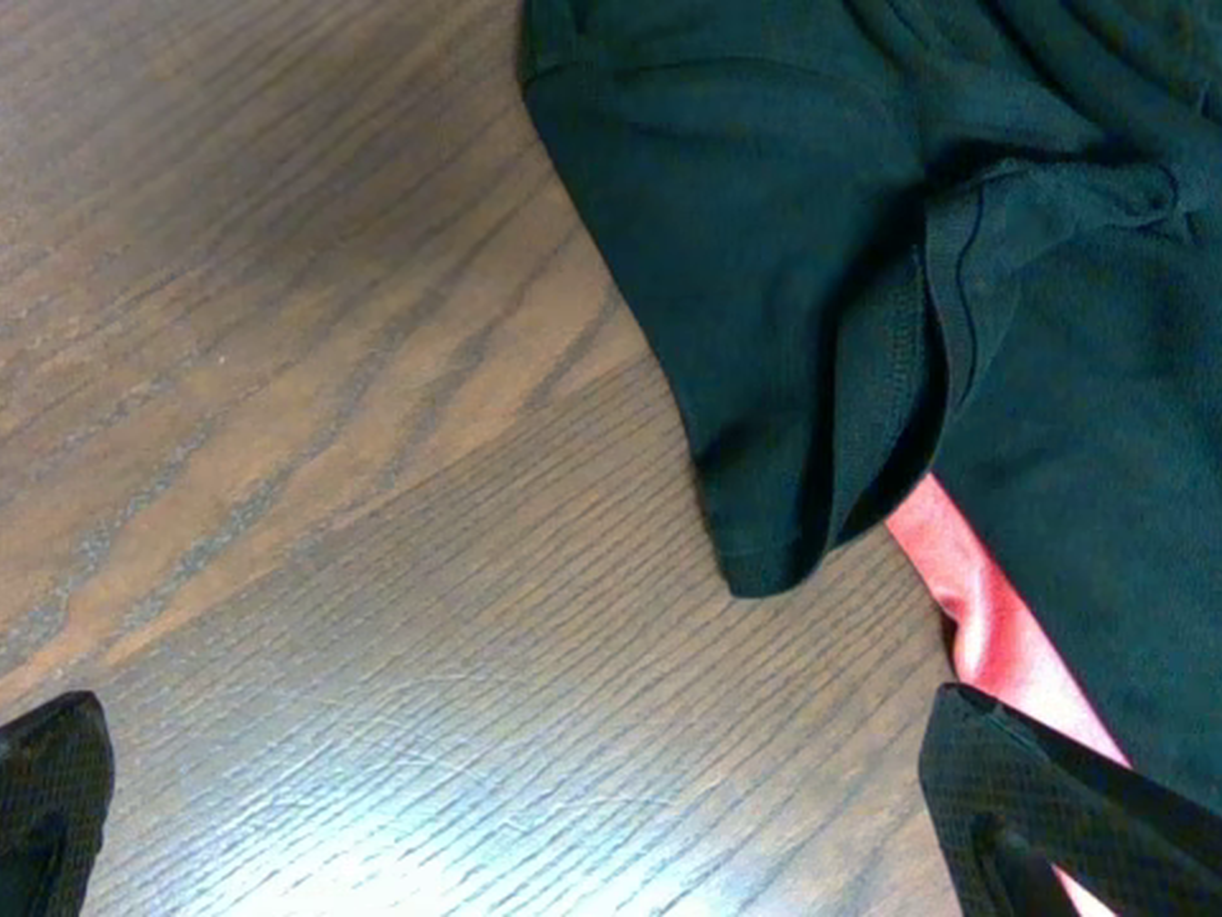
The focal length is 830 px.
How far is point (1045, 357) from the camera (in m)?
0.259
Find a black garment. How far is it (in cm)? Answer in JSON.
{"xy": [955, 212], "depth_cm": 23.6}
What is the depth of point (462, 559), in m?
0.243
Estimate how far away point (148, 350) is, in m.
0.239
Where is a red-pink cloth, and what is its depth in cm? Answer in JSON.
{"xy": [1006, 661], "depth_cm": 25.0}
